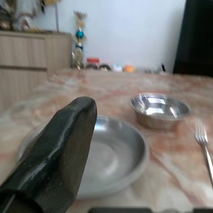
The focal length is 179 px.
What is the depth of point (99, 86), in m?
0.656
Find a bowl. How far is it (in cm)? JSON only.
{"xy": [159, 109], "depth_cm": 43.9}
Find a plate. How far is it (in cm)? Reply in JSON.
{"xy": [108, 155], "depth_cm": 28.6}
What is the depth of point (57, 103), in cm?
48.6
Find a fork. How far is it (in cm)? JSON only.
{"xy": [205, 151], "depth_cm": 31.9}
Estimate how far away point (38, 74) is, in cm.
95.0
